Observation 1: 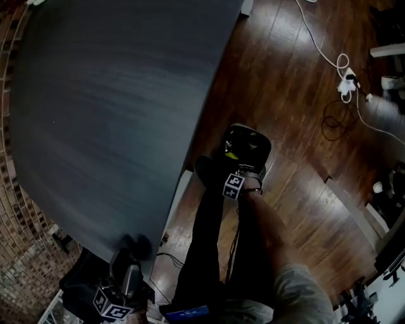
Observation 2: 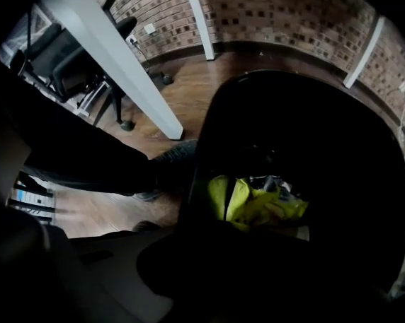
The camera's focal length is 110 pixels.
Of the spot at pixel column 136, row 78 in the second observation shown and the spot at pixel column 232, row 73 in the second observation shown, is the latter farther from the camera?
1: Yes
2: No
1
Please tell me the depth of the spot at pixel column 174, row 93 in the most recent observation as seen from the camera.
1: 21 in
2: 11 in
1
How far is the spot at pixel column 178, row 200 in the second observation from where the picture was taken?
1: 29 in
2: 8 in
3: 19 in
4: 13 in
4
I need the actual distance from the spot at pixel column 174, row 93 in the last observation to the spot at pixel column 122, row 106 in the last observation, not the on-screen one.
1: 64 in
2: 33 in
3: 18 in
3
